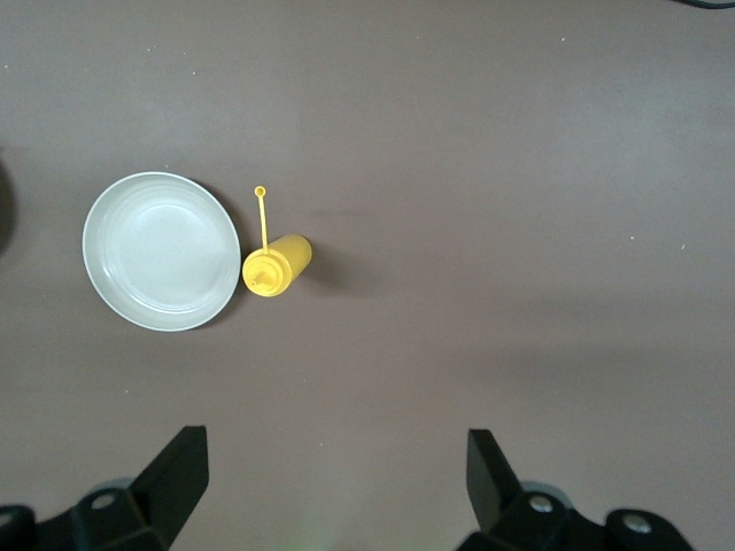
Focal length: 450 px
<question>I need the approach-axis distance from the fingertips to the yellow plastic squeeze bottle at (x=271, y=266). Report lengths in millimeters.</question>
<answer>254 mm.</answer>
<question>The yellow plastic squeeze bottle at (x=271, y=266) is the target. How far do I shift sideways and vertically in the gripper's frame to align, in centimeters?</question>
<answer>Left by 7.8 cm / up by 4.0 cm.</answer>
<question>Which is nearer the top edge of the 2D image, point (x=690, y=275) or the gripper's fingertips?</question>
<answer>Point (x=690, y=275).</answer>
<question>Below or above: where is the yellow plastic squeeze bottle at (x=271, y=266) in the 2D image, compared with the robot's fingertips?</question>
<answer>Above.</answer>
